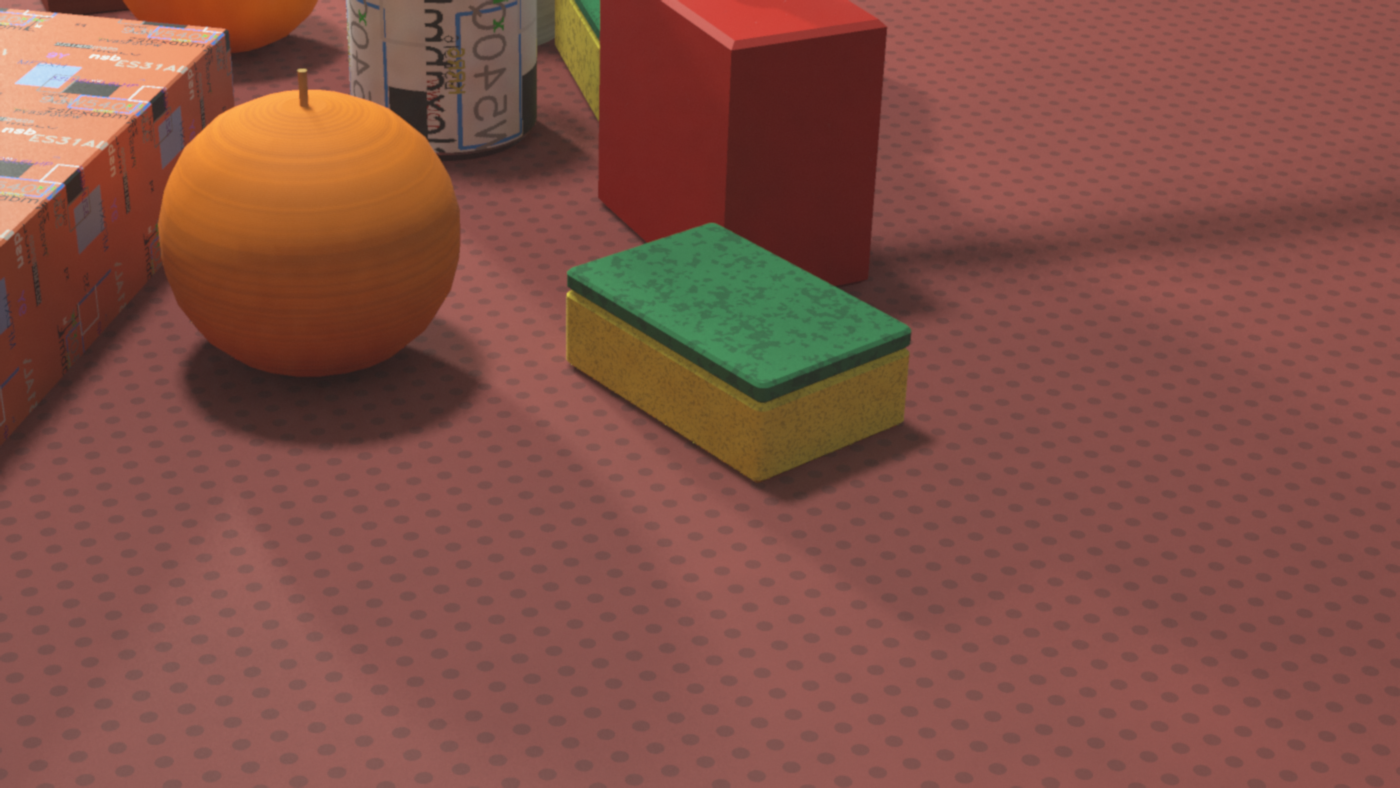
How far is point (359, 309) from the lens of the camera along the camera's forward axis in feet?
1.972

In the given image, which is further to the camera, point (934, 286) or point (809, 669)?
point (934, 286)

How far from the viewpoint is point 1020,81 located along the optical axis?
861 millimetres

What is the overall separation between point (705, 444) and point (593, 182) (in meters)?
0.185

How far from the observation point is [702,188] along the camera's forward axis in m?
0.674

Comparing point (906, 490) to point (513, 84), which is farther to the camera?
point (513, 84)

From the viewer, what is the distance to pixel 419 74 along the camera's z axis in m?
0.757

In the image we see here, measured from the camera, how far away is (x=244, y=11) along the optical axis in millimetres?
825

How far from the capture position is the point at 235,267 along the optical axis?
594 millimetres

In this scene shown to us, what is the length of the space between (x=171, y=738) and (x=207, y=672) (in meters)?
0.025

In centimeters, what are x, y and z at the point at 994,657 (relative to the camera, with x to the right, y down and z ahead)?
(7.0, 6.3, 53.0)

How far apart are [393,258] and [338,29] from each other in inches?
12.30

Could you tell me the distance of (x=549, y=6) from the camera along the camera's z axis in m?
0.877

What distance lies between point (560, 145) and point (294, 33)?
153 mm

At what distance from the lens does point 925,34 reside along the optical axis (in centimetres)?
90.4

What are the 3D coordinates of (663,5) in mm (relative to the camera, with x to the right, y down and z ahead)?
(-11, -118, 673)

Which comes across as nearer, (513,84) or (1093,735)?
(1093,735)
